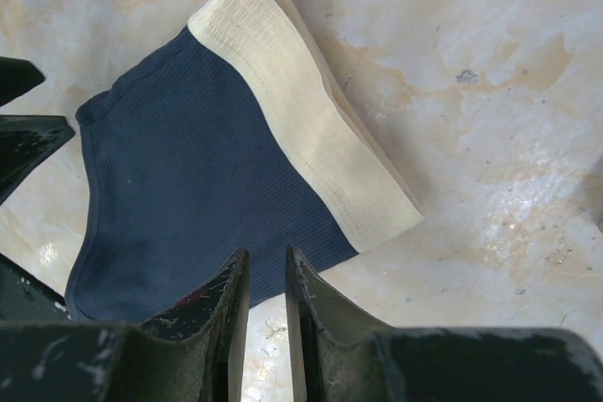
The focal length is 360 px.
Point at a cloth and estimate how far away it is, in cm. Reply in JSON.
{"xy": [234, 162], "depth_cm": 20.1}
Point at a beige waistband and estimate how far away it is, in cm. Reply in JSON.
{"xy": [246, 31], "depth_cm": 15.9}
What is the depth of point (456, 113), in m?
0.158
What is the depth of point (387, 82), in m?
0.166
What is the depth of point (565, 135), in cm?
14.5
